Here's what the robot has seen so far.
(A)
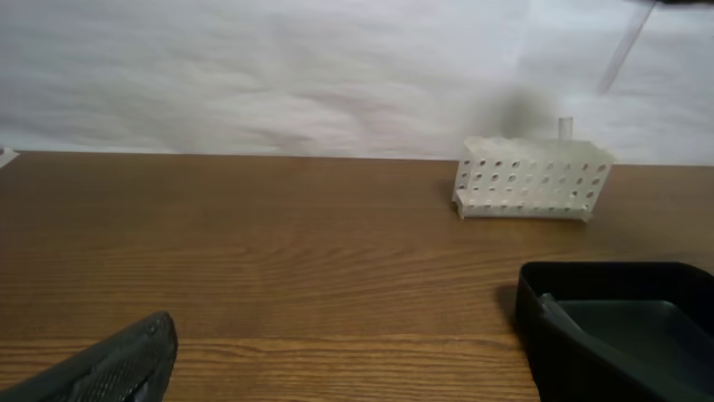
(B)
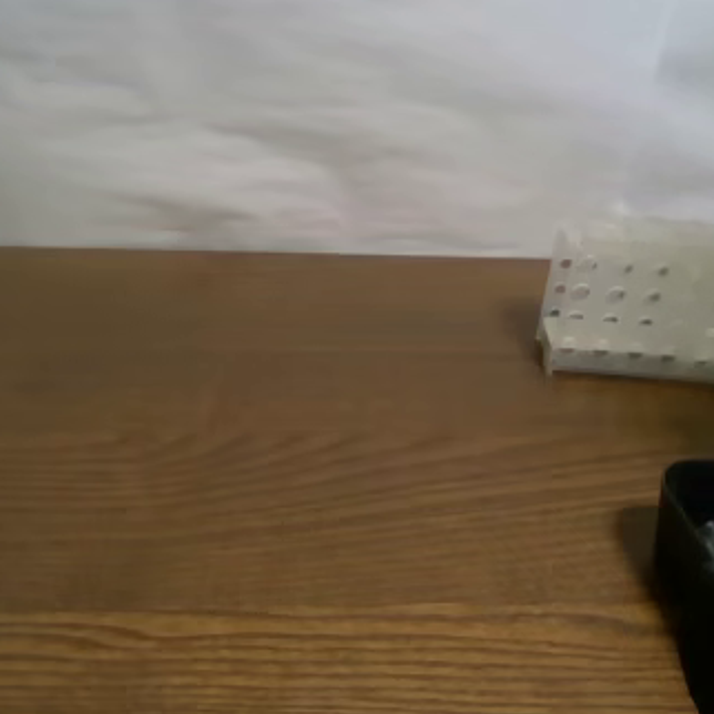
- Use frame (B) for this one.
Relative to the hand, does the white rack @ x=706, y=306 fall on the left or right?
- Right.
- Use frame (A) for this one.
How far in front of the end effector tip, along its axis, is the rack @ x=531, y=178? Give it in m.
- 0.367 m.
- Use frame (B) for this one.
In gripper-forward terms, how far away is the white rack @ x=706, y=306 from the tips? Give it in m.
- 0.365 m.
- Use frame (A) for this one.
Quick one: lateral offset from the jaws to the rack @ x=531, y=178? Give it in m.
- Right: 0.209 m.
